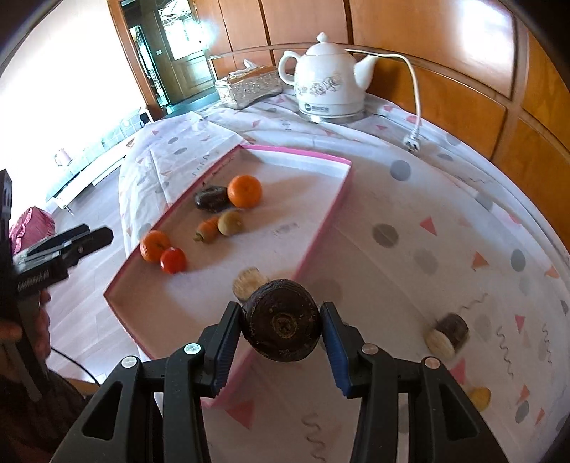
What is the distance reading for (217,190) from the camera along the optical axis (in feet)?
0.855

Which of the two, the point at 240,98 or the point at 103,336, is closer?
the point at 240,98

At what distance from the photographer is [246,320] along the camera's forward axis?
106mm

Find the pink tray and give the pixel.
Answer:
(314,228)

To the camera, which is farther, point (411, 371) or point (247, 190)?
point (247, 190)

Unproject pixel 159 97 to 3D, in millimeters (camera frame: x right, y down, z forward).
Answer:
(-2247, -2829, 2891)

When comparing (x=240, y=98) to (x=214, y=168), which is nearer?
(x=214, y=168)

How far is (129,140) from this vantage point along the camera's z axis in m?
1.586

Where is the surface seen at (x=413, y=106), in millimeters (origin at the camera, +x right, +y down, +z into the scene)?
(277, -295, 320)

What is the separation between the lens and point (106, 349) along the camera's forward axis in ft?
2.355

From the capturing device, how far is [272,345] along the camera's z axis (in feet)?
0.333

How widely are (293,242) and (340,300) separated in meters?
0.078

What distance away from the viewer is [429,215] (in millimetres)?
224

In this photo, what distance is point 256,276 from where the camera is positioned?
0.605 ft

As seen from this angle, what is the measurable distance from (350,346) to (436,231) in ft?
0.702

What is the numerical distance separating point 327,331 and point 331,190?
0.202 m

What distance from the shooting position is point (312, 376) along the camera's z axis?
0.155 metres

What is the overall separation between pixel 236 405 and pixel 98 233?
7.49 inches

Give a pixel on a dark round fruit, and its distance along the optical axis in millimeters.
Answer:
(281, 321), 105 millimeters
